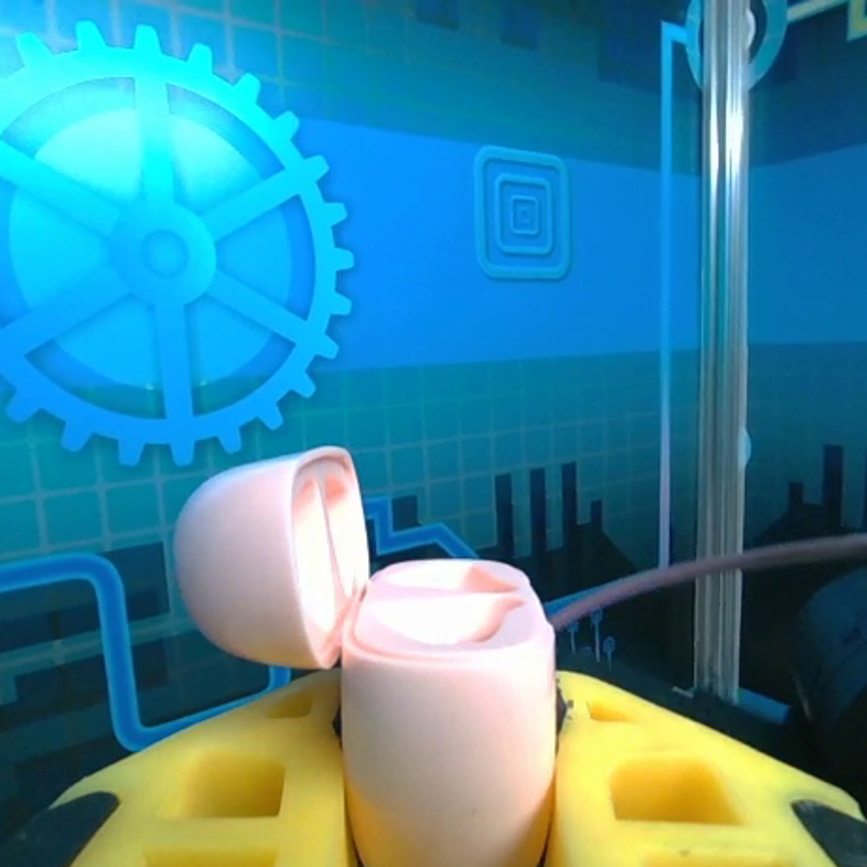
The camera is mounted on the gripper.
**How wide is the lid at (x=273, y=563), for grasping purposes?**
2.3 cm

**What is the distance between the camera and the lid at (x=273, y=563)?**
7.6 cm

